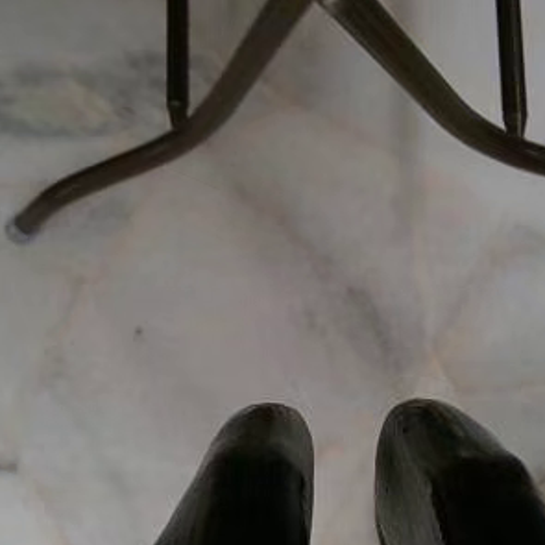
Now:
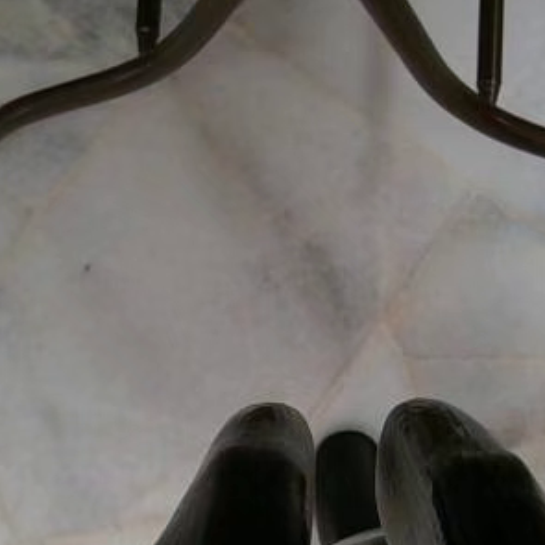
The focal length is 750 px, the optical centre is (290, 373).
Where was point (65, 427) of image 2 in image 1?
[129, 487]
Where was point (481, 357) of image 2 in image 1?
[534, 385]
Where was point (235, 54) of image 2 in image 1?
[264, 113]
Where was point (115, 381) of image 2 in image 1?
[174, 438]
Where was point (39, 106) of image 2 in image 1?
[83, 182]
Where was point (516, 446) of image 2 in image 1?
out of view
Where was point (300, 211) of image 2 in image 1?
[340, 257]
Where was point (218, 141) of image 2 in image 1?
[255, 197]
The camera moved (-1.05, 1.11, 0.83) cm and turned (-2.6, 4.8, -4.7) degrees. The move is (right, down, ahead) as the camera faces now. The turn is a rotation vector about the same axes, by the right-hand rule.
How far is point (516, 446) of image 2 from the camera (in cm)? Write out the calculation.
In image 1: out of view, so can't triangulate
Depth by eye ≈ 66.8 cm
